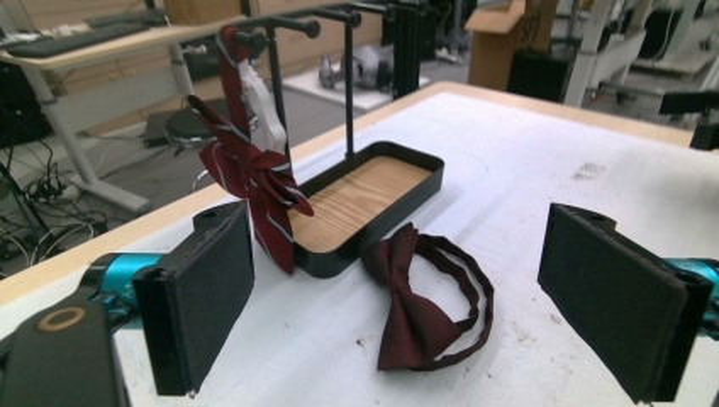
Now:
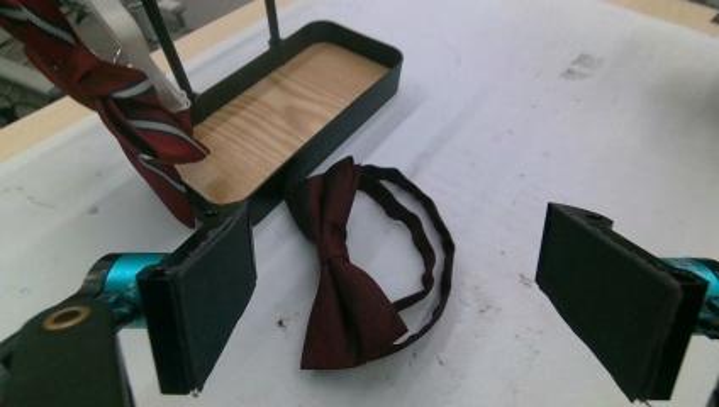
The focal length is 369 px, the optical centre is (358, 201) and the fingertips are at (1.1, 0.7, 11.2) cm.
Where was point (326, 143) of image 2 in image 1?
[388, 220]
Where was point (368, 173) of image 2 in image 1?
[423, 239]
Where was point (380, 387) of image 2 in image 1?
[441, 391]
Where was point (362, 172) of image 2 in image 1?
[419, 237]
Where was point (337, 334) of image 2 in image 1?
[406, 341]
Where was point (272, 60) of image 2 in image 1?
[347, 166]
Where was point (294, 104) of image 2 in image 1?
[363, 195]
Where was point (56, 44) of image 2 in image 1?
[240, 144]
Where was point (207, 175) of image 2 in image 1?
[302, 239]
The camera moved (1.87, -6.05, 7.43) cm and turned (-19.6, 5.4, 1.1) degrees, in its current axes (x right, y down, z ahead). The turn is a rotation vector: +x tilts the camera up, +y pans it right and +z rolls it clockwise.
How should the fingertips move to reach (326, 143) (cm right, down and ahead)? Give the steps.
In image 1: (388, 220)
Lens distortion: small
Corrected for the turn = (388, 220) rotated by (19.6, -5.4, -1.1) degrees = (352, 90)
Disparity in y = 90 - 143 = -53 px
Pixels from centre = 90 - 201 = -111 px
Depth = (focal length * move down - pixels from centre * move ahead) / disparity = (369 * (-6.05) - (-111) * 7.43) / (-53) = (-2232.45 - (-824.73)) / (-53) = -1407.72 / (-53) = 26.6 cm
Right of the camera = (x - centre x) * depth / focal length = (326 - 358) * 26.6 / 369 = -2.3 cm
Down from the camera = (y - centre y) * depth / focal length = (143 - 201) * 26.6 / 369 = -4.2 cm
Offset = (right, down, depth) - fingertips = (-2.3, -4.2, 26.6) - (1.1, 0.7, 11.2) = (-3.4, -4.9, 15.4) cm
Between the fingers? no
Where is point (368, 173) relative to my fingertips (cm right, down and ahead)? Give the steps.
In image 1: (423, 239)
Lens distortion: small
Corrected for the turn = (423, 239) rotated by (19.6, -5.4, -1.1) degrees = (388, 110)
Disparity in y = 110 - 173 = -63 px
Pixels from centre = 110 - 201 = -91 px
Depth = (focal length * move down - pixels from centre * move ahead) / disparity = (369 * (-6.05) - (-91) * 7.43) / (-63) = (-2232.45 - (-676.13)) / (-63) = -1556.32 / (-63) = 24.7 cm
Right of the camera = (x - centre x) * depth / focal length = (368 - 358) * 24.7 / 369 = 0.7 cm
Down from the camera = (y - centre y) * depth / focal length = (173 - 201) * 24.7 / 369 = -1.9 cm
Offset = (right, down, depth) - fingertips = (0.7, -1.9, 24.7) - (1.1, 0.7, 11.2) = (-0.4, -2.6, 13.5) cm
Between the fingers? no
